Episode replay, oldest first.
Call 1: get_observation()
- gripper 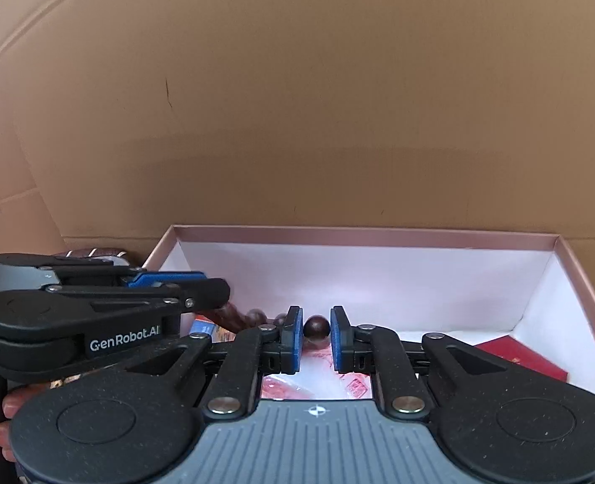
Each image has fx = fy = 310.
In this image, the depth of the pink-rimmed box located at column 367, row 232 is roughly 208 mm.
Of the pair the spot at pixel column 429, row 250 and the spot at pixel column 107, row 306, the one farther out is the spot at pixel column 429, row 250.
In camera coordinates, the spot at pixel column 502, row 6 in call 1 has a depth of 101 mm.
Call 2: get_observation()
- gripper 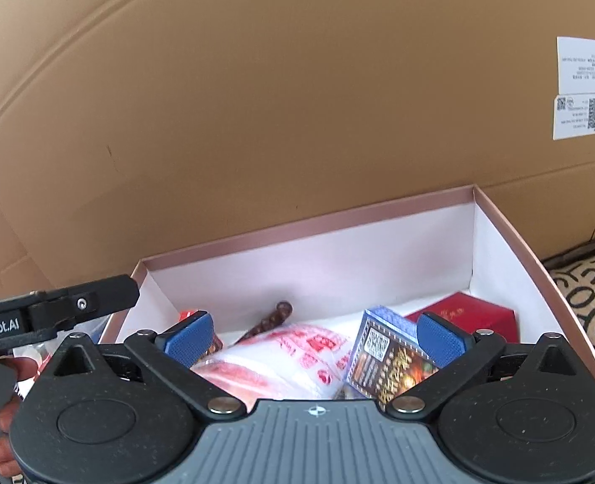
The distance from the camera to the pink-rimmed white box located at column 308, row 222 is 246 mm.
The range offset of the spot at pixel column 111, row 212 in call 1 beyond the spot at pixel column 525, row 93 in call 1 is 120 mm.
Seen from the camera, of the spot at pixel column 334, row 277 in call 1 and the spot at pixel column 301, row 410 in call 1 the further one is the spot at pixel column 334, row 277 in call 1.
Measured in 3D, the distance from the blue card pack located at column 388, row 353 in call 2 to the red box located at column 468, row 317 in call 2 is 70 mm.
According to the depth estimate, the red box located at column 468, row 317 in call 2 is 195 mm from the camera.
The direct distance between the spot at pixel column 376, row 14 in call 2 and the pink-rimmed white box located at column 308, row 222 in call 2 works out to 161 mm.
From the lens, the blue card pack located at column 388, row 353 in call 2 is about 176 mm away.
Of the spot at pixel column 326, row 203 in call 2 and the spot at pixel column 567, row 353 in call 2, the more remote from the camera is the spot at pixel column 326, row 203 in call 2.
